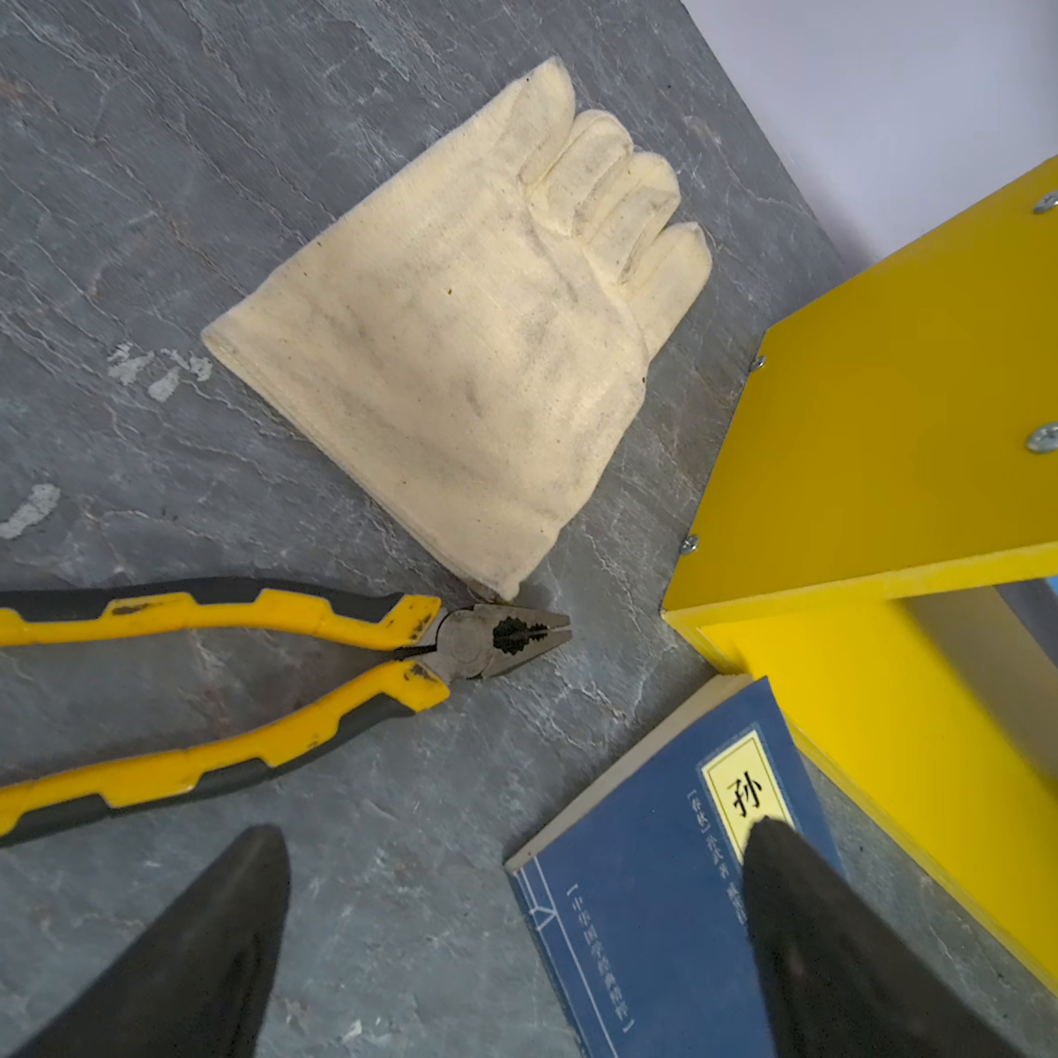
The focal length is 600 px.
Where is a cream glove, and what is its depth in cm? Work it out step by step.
Location: (450, 339)
Edge pixels: (371, 194), (627, 426)
Size in pixels = √((627 − 371)² + (426 − 194)²) = 345 px
Actual size ≈ 13.5 cm
Distance from the camera = focal length × actual size ÷ size in pixels = 600 × 13.5 ÷ 345 = 23.5 cm
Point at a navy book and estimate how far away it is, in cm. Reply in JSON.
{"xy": [627, 875], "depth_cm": 21.2}
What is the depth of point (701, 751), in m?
0.236
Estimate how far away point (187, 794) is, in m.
0.148
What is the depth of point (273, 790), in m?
0.172
